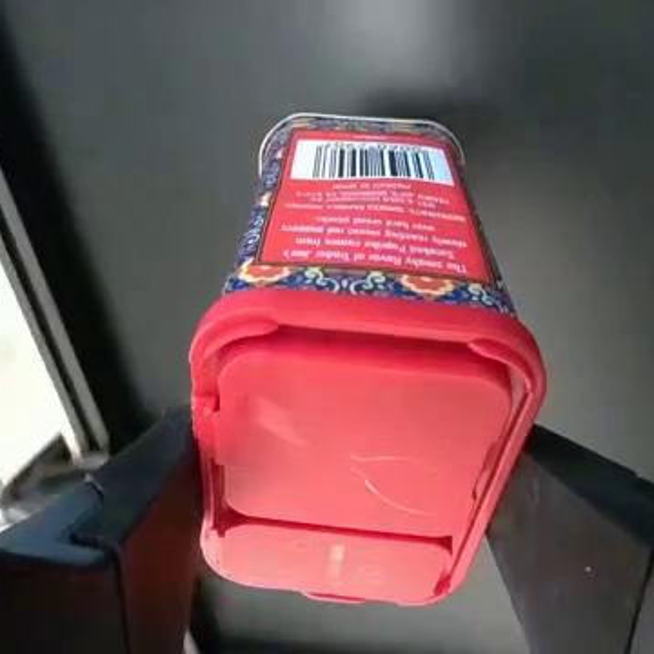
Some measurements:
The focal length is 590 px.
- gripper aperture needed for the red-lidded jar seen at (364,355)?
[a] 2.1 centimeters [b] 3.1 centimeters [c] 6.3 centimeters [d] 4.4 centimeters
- [d] 4.4 centimeters
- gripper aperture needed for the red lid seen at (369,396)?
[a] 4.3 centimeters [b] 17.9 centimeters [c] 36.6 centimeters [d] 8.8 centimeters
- [a] 4.3 centimeters
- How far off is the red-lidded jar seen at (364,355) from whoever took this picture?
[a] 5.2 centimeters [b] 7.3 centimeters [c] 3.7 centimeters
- [b] 7.3 centimeters
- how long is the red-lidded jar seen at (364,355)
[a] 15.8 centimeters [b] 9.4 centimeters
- [b] 9.4 centimeters
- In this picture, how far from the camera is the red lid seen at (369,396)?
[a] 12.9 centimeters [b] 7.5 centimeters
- [b] 7.5 centimeters
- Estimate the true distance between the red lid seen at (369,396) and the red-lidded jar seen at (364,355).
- 0.6 centimeters.
